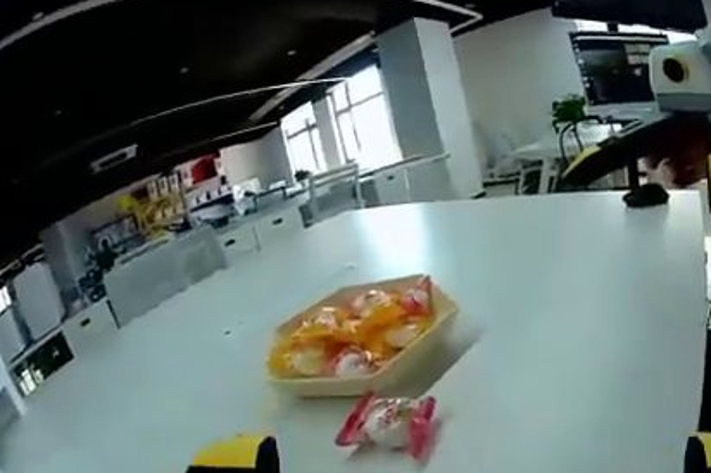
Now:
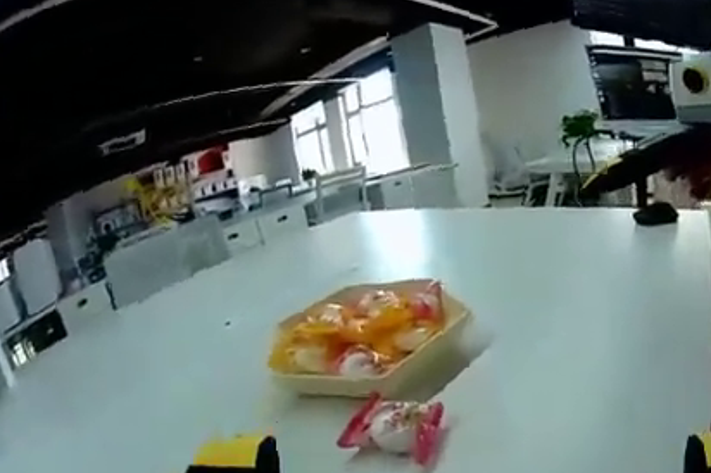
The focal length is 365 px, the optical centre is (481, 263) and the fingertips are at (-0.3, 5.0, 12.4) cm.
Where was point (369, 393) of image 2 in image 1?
[363, 392]
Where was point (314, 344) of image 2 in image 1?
[311, 347]
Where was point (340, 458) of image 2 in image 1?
[339, 456]
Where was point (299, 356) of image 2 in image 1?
[296, 361]
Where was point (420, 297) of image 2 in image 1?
[410, 294]
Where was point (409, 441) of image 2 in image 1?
[404, 436]
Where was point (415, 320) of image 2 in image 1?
[405, 317]
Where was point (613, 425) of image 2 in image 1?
[603, 412]
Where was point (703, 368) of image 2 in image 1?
[692, 351]
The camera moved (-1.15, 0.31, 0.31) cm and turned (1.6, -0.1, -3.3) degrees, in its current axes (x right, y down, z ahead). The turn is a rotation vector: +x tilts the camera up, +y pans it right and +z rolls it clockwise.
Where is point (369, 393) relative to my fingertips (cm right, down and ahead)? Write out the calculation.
Same point in image 1: (363, 392)
Lens distortion: too large to triangulate
Depth by eye ≈ 26.2 cm
Right of the camera ≈ -8.7 cm
Down from the camera ≈ 10.2 cm
Offset = (right, down, depth) - fingertips = (-8.7, 10.2, 26.2) - (-0.3, 5.0, 12.4) = (-8.4, 5.2, 13.8) cm
Between the fingers? no
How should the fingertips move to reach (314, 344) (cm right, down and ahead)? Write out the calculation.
Same point in image 1: (311, 347)
Lens distortion: too large to triangulate
Depth by eye ≈ 31.1 cm
Right of the camera ≈ -15.6 cm
Down from the camera ≈ 7.6 cm
Offset = (right, down, depth) - fingertips = (-15.6, 7.6, 31.1) - (-0.3, 5.0, 12.4) = (-15.3, 2.6, 18.7) cm
Between the fingers? no
